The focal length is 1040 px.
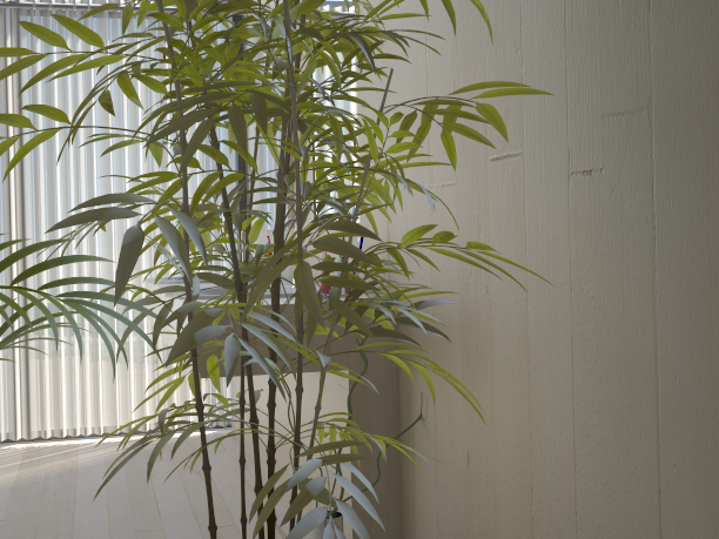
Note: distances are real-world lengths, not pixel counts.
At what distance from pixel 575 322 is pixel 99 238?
11.9ft

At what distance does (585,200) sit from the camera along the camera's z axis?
1658mm

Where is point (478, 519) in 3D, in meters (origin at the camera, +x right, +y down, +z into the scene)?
(0.25, 0.52, 2.18)

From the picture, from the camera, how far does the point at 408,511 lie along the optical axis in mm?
2667

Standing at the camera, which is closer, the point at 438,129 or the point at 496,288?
the point at 496,288

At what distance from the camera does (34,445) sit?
4879mm

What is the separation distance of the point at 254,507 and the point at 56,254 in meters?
3.71

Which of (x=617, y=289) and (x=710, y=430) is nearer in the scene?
(x=710, y=430)

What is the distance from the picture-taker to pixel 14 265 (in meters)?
4.85

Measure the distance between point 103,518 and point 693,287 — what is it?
106 inches

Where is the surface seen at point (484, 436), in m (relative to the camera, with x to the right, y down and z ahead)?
(0.25, 0.34, 2.13)

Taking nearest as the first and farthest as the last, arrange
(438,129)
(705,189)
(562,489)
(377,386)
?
(705,189) < (562,489) < (438,129) < (377,386)

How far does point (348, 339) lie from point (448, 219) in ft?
1.73

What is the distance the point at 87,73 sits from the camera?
490cm

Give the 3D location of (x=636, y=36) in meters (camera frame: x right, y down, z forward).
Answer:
(0.40, -0.33, 1.49)

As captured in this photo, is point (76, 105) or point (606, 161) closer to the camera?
point (606, 161)

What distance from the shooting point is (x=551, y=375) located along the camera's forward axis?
71.0 inches

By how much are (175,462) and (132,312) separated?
0.89 meters

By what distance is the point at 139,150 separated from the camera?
4.95 metres

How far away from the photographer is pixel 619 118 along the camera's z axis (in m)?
1.54

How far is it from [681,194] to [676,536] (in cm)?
47

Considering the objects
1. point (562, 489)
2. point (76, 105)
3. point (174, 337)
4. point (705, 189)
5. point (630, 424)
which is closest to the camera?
point (705, 189)

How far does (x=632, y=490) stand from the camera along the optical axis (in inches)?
60.8
